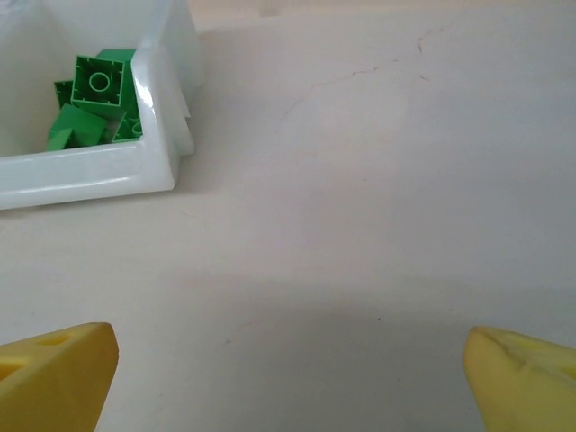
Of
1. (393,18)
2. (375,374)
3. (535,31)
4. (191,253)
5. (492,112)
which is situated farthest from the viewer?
(393,18)

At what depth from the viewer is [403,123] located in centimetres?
24.2

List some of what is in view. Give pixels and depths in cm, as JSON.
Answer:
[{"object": "green legos", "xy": [94, 85], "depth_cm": 24.8}, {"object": "white tray", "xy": [85, 173], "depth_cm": 20.3}, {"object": "table", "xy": [360, 225], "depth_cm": 19.2}]

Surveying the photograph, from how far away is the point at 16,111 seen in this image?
250 mm

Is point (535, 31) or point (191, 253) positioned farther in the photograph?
point (535, 31)

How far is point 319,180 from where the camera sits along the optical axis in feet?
0.713

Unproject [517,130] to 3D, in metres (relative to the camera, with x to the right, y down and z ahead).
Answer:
(0.148, -0.055, 0.224)

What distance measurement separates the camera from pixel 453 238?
0.588 feet

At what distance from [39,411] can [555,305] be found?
18.5cm

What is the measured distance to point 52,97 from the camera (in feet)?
0.931

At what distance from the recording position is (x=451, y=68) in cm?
27.8

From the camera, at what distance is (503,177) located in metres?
0.200

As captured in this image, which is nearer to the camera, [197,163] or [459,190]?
[459,190]

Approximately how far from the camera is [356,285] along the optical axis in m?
0.170

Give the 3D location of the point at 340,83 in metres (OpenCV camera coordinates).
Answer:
(0.044, -0.107, 0.284)

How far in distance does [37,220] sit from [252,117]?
0.161 metres

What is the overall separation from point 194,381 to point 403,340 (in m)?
0.091

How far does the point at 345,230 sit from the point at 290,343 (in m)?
0.066
